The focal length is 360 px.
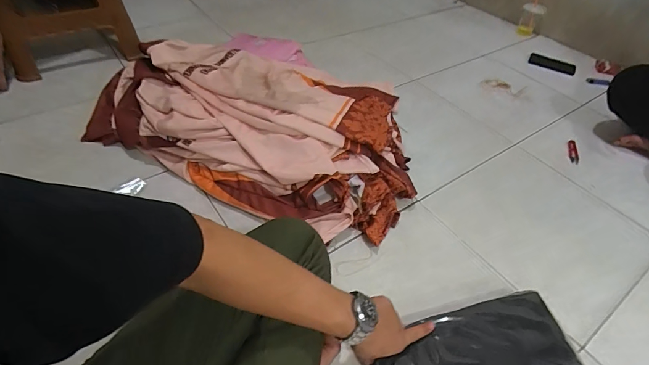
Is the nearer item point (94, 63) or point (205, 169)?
point (205, 169)

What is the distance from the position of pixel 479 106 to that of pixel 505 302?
2.112 ft

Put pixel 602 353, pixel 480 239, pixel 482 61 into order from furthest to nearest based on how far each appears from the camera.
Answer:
pixel 482 61 → pixel 480 239 → pixel 602 353

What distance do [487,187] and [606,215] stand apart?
269mm

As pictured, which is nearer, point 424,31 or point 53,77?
point 53,77

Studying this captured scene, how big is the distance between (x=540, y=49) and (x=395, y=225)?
3.303ft

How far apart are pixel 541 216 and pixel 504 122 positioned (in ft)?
1.076

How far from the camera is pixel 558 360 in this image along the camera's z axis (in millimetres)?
557

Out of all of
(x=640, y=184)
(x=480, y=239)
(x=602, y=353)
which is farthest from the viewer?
(x=640, y=184)

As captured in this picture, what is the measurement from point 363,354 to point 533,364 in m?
0.280

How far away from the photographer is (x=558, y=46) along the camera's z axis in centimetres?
133.4

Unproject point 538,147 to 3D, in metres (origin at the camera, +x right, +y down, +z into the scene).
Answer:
(0.581, -0.095, 0.979)

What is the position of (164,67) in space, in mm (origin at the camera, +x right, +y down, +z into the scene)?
(-385, -277, 867)

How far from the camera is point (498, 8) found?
1.442 metres

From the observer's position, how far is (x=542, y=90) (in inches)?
45.76

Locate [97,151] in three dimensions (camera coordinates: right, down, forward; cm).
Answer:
(-55.4, -7.5, 88.0)

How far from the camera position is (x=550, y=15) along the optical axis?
137.1 centimetres

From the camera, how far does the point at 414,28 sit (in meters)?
1.287

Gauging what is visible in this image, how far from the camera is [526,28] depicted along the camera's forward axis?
1.396 metres

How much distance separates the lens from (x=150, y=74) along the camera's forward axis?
86.6 centimetres

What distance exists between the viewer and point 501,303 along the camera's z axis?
0.620 meters

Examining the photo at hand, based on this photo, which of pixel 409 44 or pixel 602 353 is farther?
pixel 409 44

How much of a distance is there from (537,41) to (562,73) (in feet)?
0.615
